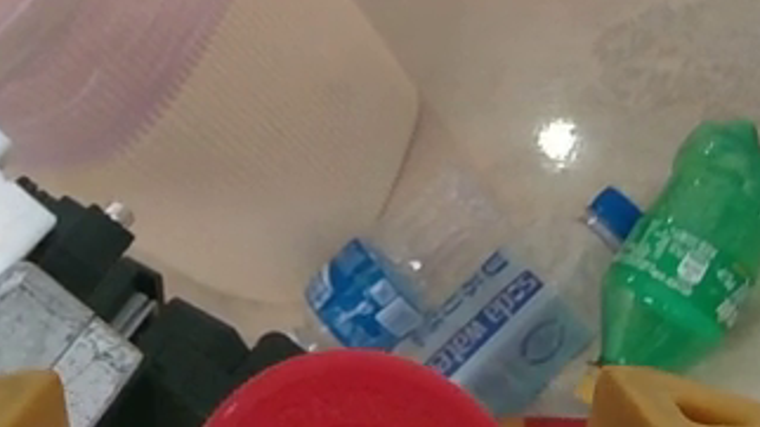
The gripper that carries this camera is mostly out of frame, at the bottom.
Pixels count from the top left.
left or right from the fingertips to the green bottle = right
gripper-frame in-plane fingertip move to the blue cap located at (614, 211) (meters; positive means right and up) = +0.150, -0.212
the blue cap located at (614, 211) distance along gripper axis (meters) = 0.340
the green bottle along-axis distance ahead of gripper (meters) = 0.274
